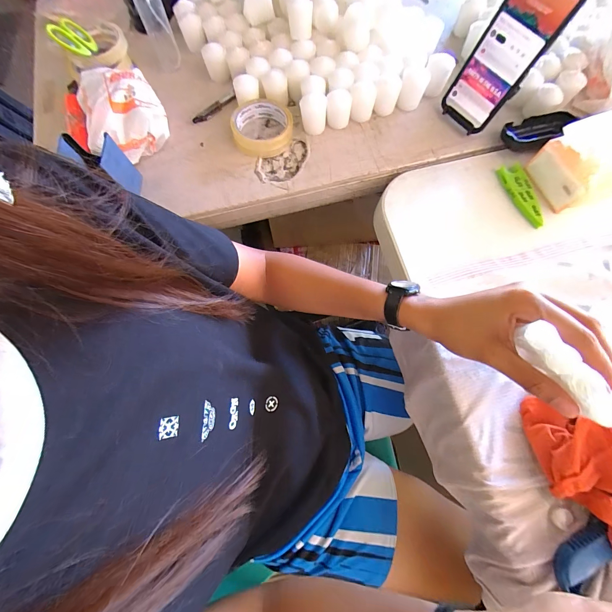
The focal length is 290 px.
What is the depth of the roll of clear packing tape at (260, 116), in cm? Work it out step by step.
Edges: (230, 128), (293, 128)
Actual span parallel to the image plane ~ 9.6 cm
Apparent span = 293 - 230 = 63 px
Distance from the camera = focal length * actual span / apparent span = 290 * 9.6 / 63 = 44.2 cm
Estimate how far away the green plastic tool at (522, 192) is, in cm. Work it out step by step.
Edges: (504, 165), (538, 228)
Actual span parallel to the image plane ~ 10.3 cm
Apparent span = sqrt((538 - 504)**2 + (228 - 165)**2) = 72 px
Distance from the camera = focal length * actual span / apparent span = 290 * 10.3 / 72 = 41.5 cm
